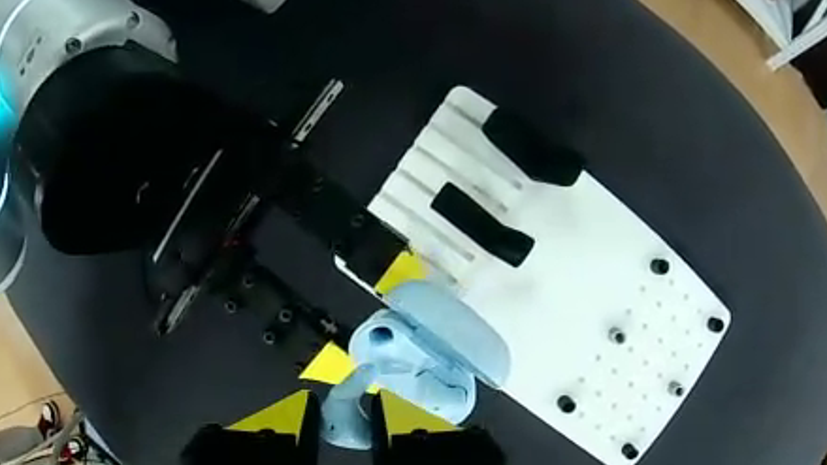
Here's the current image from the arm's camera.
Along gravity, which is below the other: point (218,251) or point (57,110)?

Point (218,251).

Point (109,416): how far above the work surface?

Approximately 0.0 cm.

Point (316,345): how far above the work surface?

Approximately 13.7 cm.

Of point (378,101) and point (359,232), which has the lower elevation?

Point (378,101).

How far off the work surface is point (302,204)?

Approximately 13.7 cm.

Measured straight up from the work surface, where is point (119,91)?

Approximately 20.4 cm.

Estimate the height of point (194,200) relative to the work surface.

Approximately 14.5 cm.

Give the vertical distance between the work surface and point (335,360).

Approximately 13.6 cm.

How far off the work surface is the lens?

Approximately 27.8 cm.

